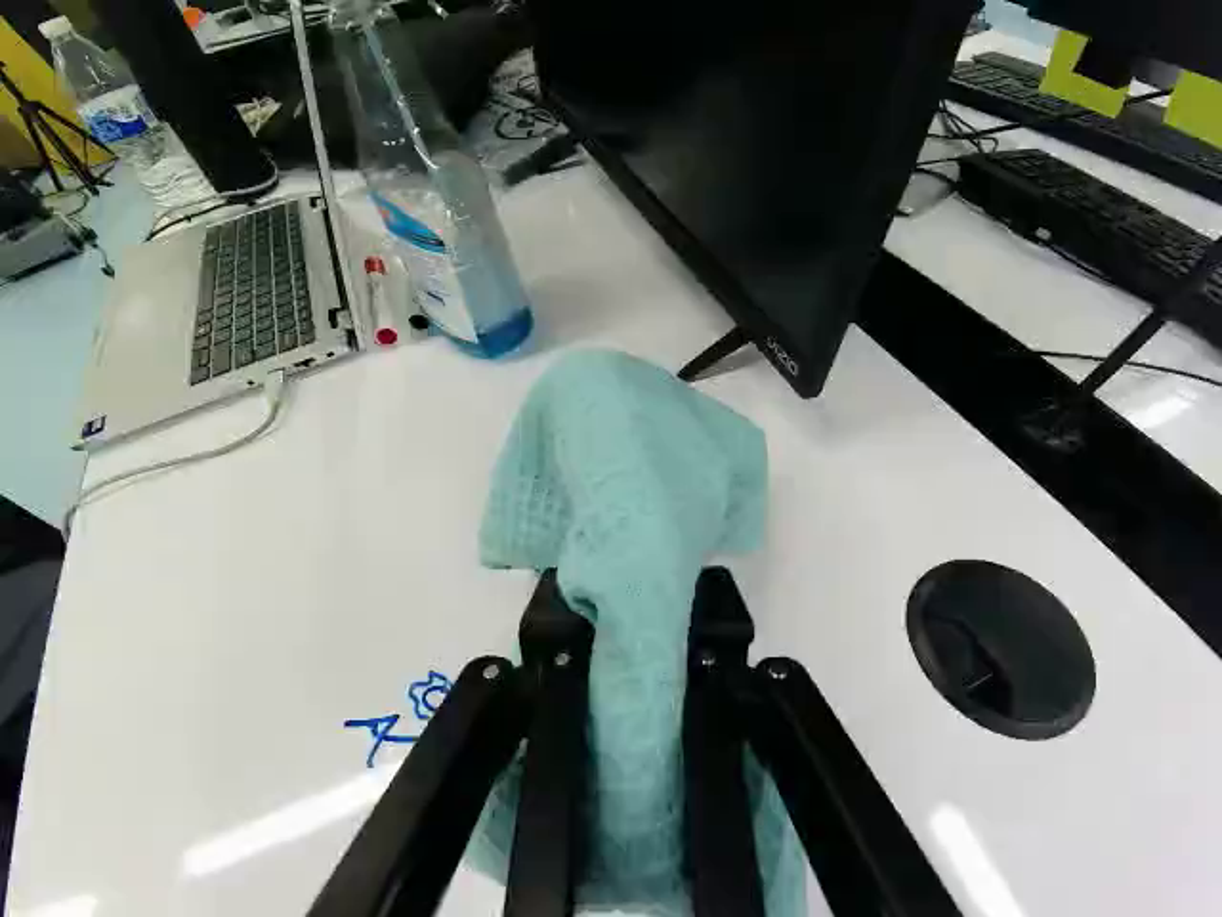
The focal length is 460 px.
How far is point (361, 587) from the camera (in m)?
0.273
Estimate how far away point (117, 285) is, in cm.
45.0
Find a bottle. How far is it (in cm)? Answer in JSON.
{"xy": [430, 191], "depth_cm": 27.9}
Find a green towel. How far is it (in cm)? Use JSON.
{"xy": [631, 478], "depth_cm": 12.6}
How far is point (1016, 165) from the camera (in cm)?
42.7
